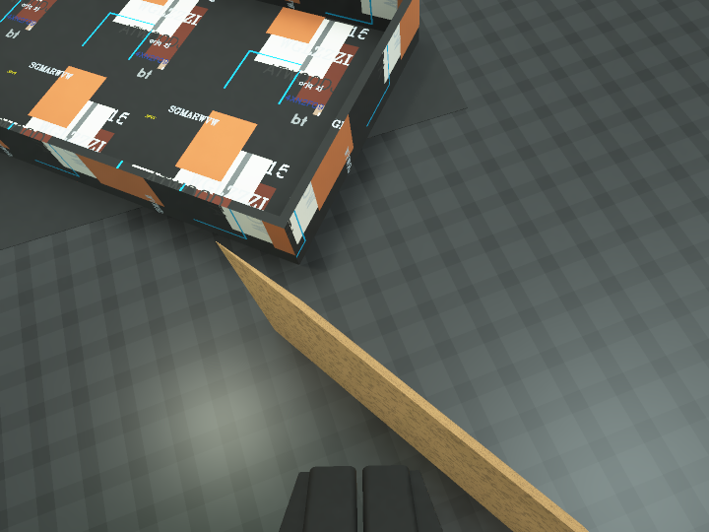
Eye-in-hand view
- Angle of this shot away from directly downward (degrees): 26
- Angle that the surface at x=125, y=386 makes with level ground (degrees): 0
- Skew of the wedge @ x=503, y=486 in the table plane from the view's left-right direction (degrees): 41
